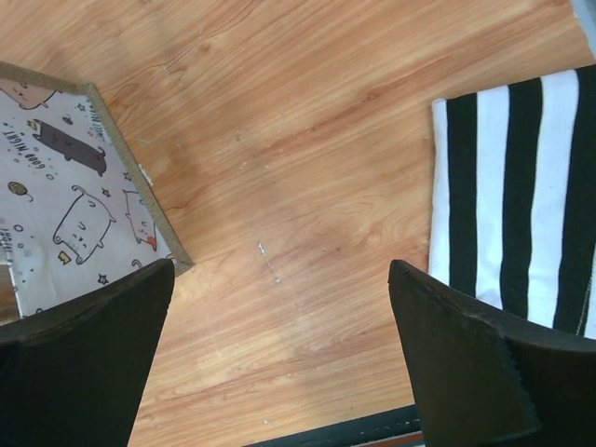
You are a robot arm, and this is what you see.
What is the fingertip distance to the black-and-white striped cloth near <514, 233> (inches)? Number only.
7.9
